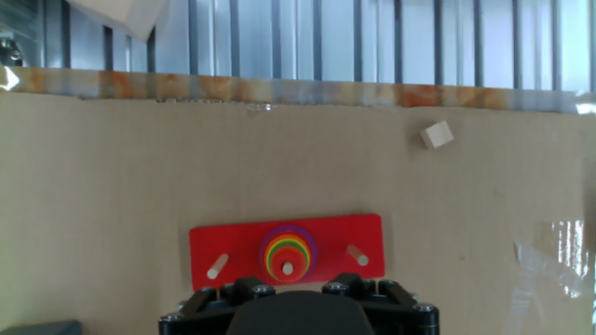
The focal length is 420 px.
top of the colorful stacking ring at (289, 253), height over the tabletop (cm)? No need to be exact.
Approximately 7 centimeters.
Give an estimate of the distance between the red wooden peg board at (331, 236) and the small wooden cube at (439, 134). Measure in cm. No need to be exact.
Approximately 14 centimeters.
